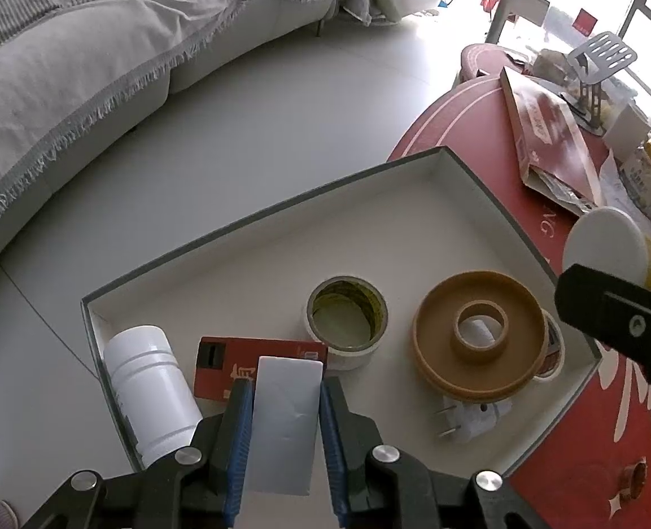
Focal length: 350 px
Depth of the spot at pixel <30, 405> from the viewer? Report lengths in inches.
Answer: 19.4 inches
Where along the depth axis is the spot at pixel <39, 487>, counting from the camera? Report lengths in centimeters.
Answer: 41.1 centimeters
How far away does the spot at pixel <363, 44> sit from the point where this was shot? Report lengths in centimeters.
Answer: 138.4 centimeters
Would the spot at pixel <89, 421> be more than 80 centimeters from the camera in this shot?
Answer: no
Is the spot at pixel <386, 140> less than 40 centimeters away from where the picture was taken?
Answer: no
